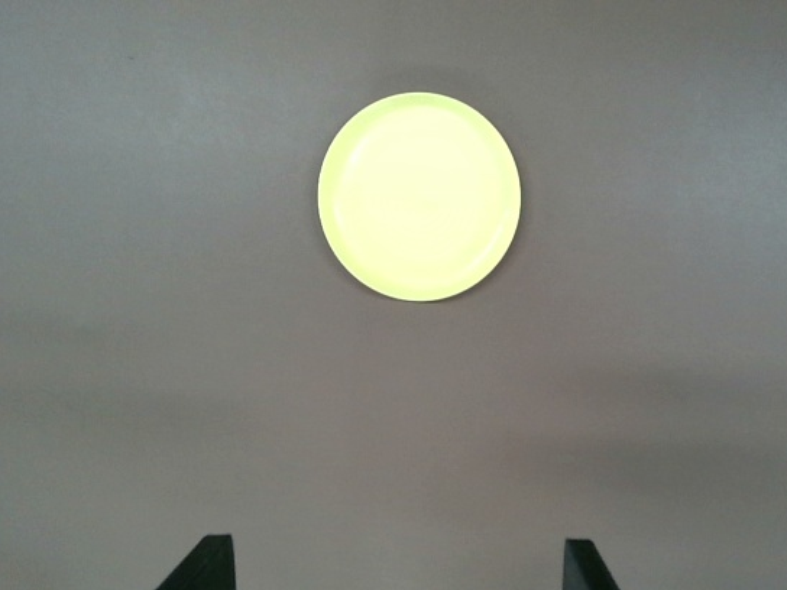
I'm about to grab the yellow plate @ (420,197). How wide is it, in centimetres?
18.8
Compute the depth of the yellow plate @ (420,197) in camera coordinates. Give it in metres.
0.523
